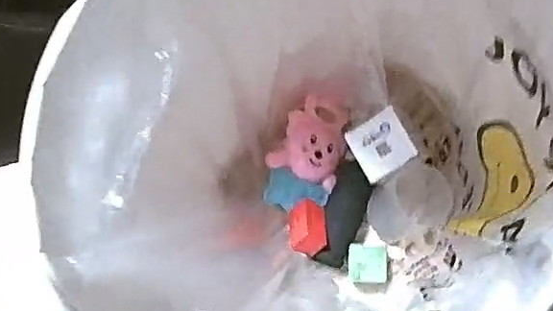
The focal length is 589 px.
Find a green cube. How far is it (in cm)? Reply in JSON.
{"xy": [368, 265], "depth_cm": 44.9}
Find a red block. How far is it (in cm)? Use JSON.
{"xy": [305, 228], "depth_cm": 45.4}
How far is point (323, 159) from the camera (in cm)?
47.2
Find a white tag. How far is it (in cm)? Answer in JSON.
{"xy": [380, 142], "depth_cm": 43.9}
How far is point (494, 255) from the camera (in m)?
0.278
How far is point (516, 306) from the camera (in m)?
0.215
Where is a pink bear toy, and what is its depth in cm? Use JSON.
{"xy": [310, 148], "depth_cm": 47.2}
